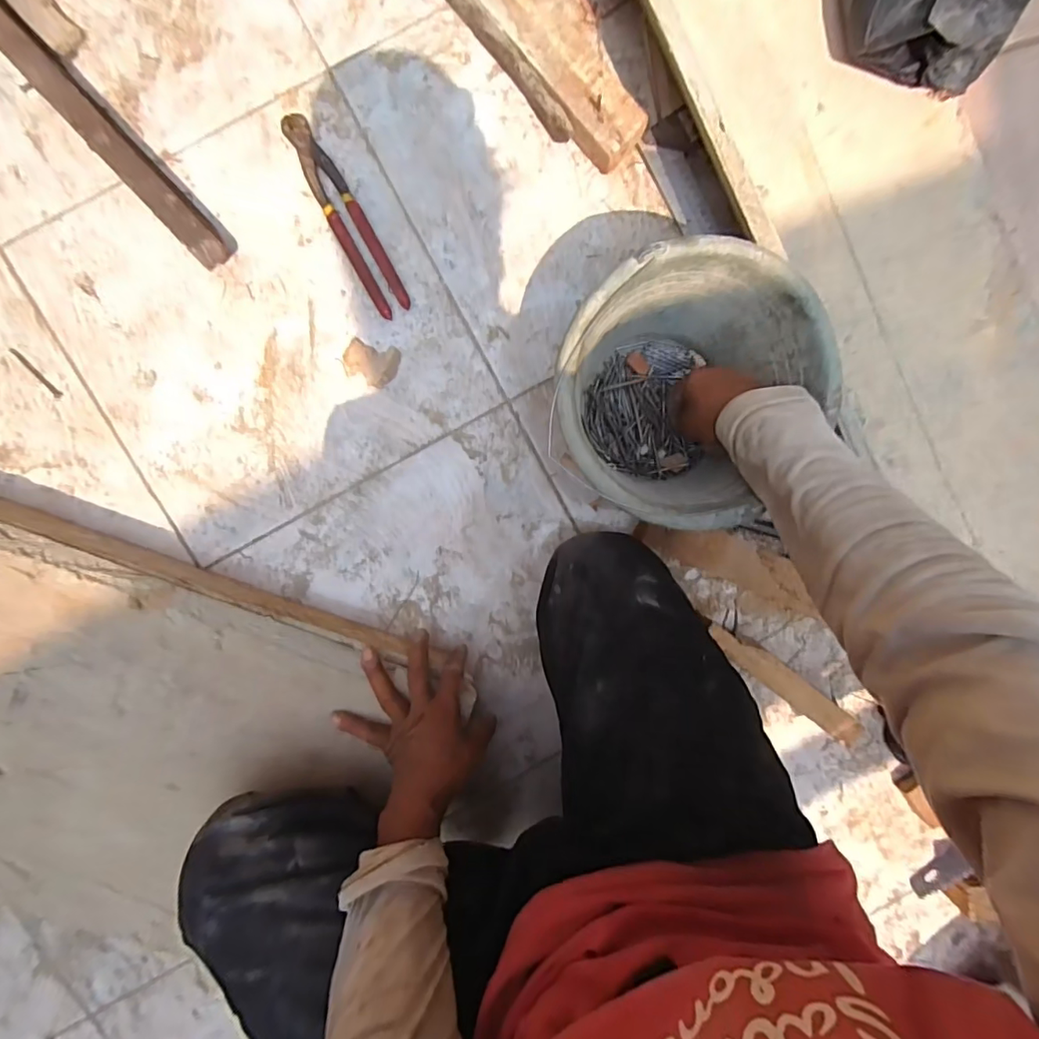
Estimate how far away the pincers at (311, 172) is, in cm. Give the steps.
Edges: (282, 117), (392, 318)
True span ≈ 25.1 cm
Apparent span = √((392 − 282)² + (318 − 117)²) = 229 px
Focal length ≈ 520 px
Distance = focal length × true span ÷ apparent span = 520 × 25.1 ÷ 229 = 57.0 cm
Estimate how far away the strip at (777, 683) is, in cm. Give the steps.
Edges: (708, 625), (857, 739)
True span ≈ 21.4 cm
Apparent span = √((857 − 708)² + (739 − 625)²) = 188 px
Distance = focal length × true span ÷ apparent span = 520 × 21.4 ÷ 188 = 59.2 cm
